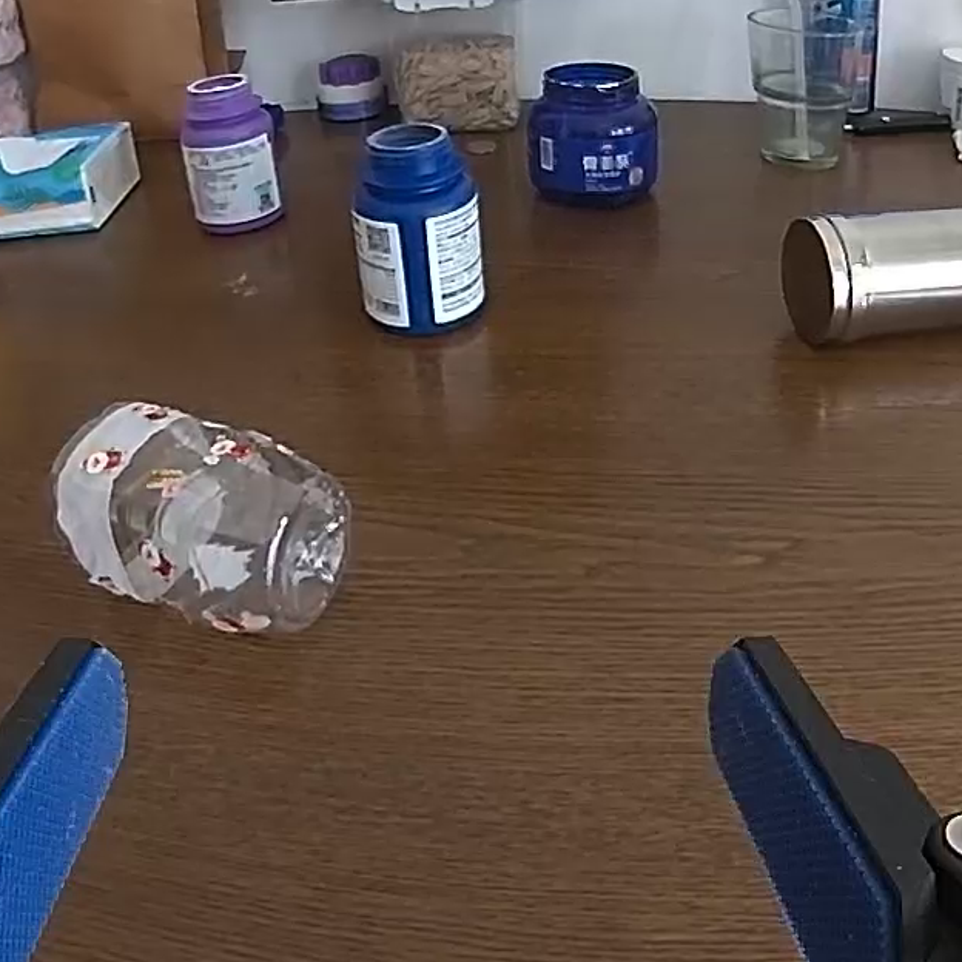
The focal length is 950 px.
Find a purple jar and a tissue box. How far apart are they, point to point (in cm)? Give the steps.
Purple jar: at (232, 178), depth ≈ 60.0 cm
Tissue box: at (26, 184), depth ≈ 63.6 cm
Gap in the image plane ≈ 16.3 cm
Depth gap = 63.6 - 60.0 = 3.6 cm
Distance = sqrt(gap in the image plane^2 + depth gap^2) = sqrt(16.3^2 + 3.6^2) = 16.7 cm
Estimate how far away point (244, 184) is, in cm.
60.5
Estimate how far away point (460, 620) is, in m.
0.324
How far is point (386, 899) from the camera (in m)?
0.237
